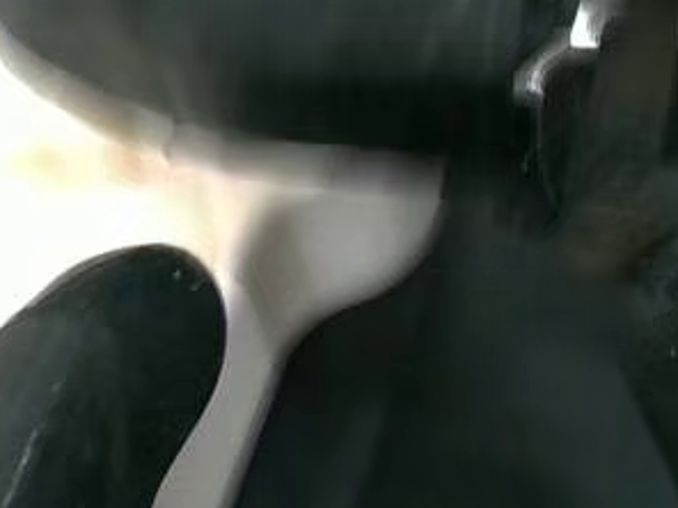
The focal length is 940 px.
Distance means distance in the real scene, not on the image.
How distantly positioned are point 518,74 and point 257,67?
2.3cm

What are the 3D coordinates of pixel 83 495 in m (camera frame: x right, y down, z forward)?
(-0.018, 0.017, 0.067)

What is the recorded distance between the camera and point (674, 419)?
0.09 metres

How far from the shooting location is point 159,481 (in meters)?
0.09

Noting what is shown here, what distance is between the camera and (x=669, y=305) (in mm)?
82

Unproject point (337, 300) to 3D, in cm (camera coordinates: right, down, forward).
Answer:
(0.0, 0.9, 18.5)

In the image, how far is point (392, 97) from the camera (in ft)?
0.27

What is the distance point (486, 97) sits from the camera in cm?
8.1

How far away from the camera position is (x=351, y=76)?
8.2cm

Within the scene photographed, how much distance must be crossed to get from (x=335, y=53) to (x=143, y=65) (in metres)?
0.02

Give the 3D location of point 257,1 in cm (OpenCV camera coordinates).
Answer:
(-0.7, -2.3, 8.3)

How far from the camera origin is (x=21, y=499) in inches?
2.40

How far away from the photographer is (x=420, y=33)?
0.08 meters

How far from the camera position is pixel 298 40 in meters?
0.08
